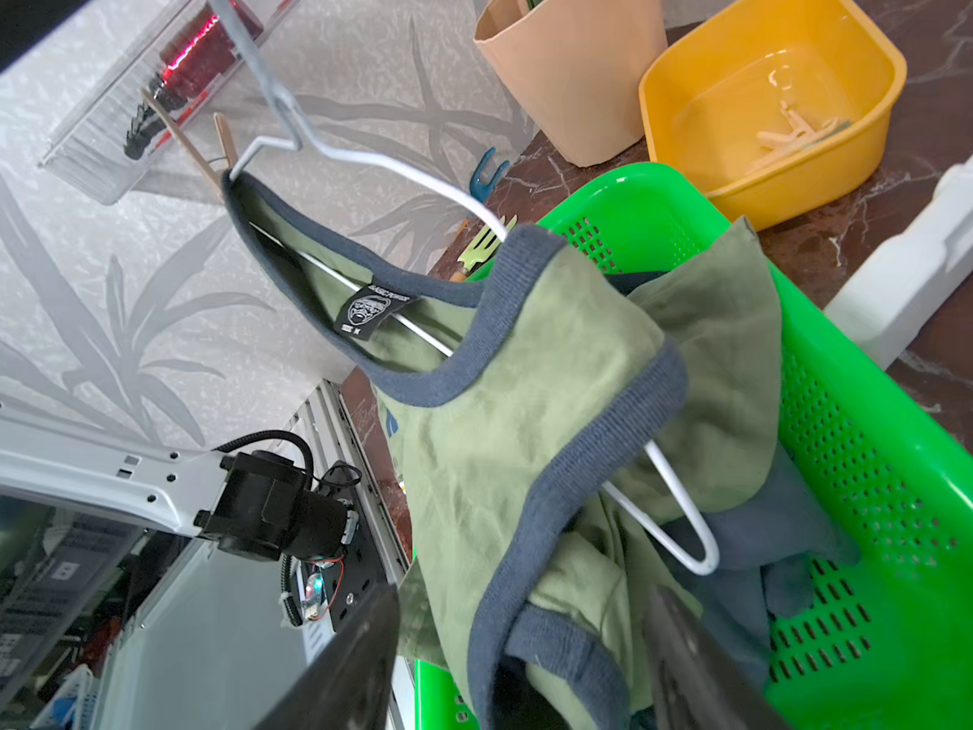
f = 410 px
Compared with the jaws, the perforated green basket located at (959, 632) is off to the right.
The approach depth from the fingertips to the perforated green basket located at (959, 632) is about 1.2 in.
